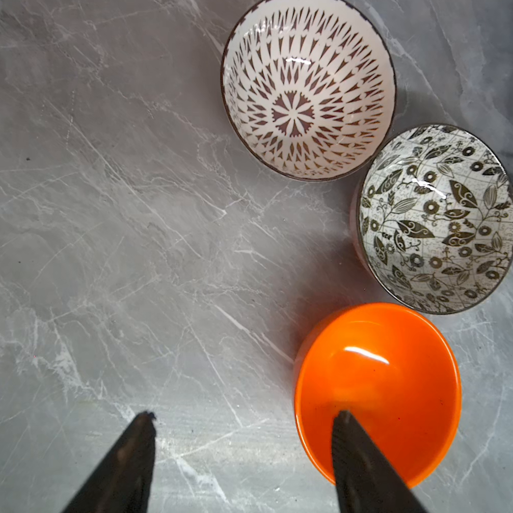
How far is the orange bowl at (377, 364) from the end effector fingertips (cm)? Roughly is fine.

18

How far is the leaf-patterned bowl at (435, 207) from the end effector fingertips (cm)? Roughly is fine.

24

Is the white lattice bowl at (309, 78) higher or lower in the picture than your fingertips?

higher

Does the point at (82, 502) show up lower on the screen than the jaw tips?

yes

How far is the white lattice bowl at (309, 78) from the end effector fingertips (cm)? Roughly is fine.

23

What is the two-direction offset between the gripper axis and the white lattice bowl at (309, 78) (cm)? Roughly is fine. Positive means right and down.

5, -7

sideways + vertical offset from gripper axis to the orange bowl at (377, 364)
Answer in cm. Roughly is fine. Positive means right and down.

10, 10

